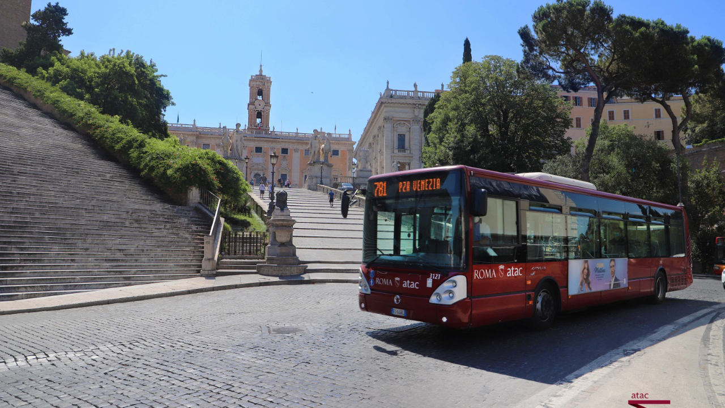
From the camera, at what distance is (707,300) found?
43.4ft

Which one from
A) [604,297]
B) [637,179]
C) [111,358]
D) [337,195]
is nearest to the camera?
[111,358]

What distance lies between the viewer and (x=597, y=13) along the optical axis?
26906mm

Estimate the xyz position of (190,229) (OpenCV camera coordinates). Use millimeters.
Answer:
(-6889, 1010, 18438)

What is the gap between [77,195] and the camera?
1806cm

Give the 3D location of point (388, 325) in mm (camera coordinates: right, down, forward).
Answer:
(473, 2228, 8438)

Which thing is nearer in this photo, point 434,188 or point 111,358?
point 111,358

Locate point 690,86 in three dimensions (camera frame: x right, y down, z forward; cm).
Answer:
(2009, -720, 2820)

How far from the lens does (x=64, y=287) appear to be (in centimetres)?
1198

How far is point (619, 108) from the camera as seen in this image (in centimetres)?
5878

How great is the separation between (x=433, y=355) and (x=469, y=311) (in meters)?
0.81

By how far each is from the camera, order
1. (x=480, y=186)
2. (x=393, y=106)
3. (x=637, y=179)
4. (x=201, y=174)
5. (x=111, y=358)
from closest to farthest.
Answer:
1. (x=111, y=358)
2. (x=480, y=186)
3. (x=201, y=174)
4. (x=637, y=179)
5. (x=393, y=106)

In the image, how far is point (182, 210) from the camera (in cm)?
2052

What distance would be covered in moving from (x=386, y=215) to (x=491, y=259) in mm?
1818

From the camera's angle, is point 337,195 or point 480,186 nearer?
point 480,186

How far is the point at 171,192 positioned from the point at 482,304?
18.9m

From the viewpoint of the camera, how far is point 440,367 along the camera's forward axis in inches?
229

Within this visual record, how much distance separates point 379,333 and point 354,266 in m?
9.87

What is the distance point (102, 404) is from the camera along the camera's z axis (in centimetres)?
436

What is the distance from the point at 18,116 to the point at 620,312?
1223 inches

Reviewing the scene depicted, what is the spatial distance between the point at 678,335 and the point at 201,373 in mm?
7674

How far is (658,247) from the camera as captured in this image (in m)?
12.2
